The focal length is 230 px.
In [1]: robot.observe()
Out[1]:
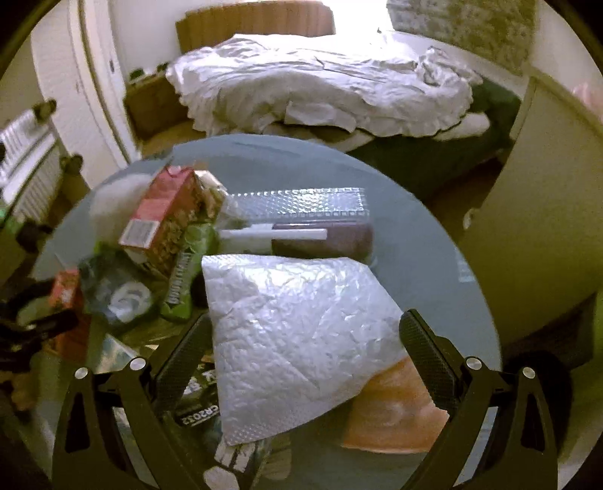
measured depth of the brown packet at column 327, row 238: 15.1 centimetres
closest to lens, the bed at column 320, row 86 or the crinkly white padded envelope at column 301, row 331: the crinkly white padded envelope
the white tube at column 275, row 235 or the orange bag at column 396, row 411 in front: the orange bag
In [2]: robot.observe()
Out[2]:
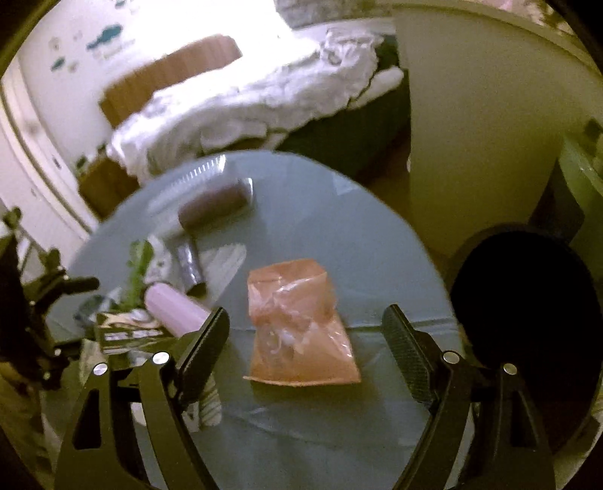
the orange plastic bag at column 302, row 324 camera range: 11.2 centimetres
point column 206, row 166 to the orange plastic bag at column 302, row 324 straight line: 26.5 centimetres
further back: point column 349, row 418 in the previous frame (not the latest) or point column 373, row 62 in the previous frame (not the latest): point column 373, row 62 in the previous frame (not the latest)
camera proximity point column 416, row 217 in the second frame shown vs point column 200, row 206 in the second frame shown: point column 200, row 206 in the second frame shown
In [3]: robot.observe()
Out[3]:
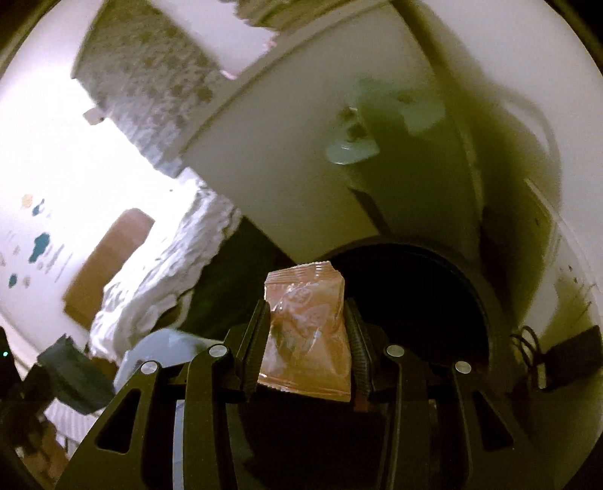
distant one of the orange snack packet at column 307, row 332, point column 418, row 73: point column 418, row 73
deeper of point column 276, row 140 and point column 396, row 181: point column 276, row 140
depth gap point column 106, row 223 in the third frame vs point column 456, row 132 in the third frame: 179.5 centimetres
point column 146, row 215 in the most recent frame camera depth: 243.8 centimetres
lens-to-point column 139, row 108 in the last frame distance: 139.3 centimetres
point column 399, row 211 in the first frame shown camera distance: 19.4 centimetres
